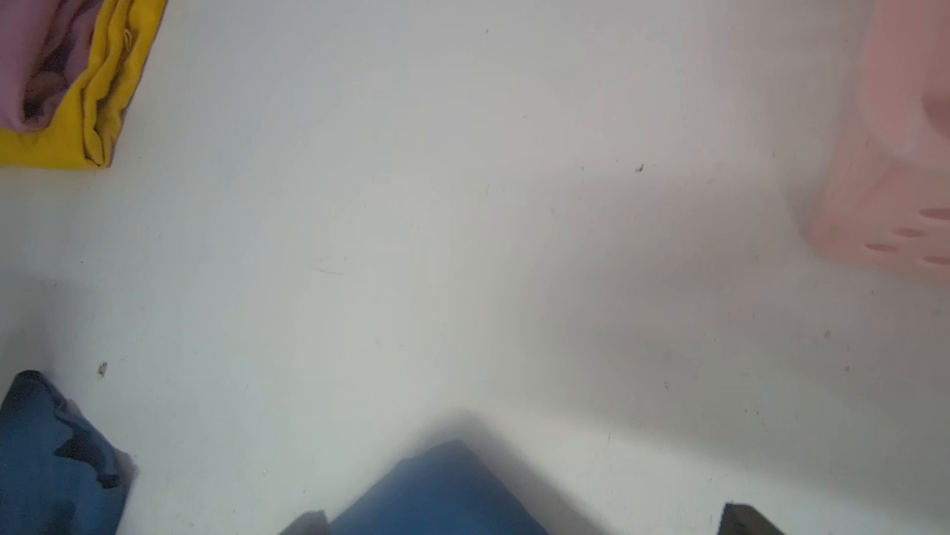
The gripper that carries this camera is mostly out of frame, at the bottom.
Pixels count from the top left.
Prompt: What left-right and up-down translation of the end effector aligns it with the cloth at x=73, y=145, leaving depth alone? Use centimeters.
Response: Left 32.1 cm; up 3.8 cm

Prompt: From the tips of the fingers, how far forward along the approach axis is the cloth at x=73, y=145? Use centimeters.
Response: 26.4 cm

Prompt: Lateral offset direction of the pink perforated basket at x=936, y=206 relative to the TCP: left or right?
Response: Right

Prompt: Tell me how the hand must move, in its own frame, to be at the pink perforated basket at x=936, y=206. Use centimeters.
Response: Right 10.8 cm; up 6.0 cm; forward 3.8 cm

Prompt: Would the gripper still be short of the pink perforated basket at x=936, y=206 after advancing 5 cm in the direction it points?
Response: No

